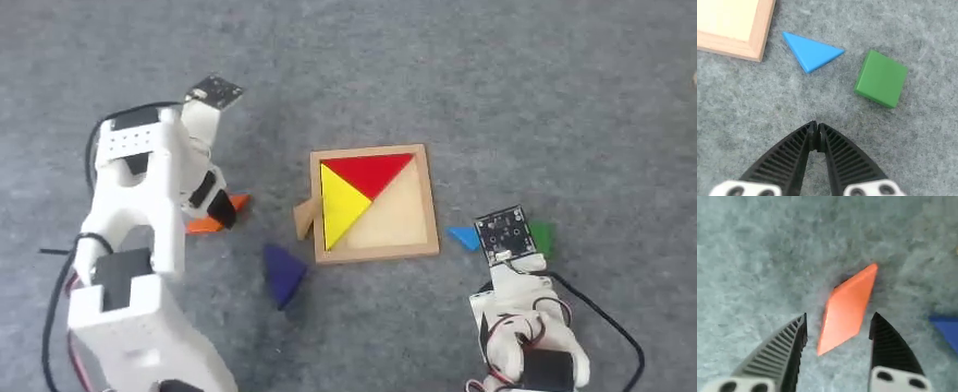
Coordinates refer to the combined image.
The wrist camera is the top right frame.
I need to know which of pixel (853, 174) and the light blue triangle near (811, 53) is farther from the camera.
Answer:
the light blue triangle near (811, 53)
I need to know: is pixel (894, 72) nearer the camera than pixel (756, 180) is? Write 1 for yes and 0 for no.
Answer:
0
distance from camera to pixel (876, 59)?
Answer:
14.4 centimetres
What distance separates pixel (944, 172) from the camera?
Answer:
15.5 centimetres
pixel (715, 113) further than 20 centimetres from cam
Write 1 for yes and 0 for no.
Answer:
0
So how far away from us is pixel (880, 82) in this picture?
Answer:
14.2 centimetres
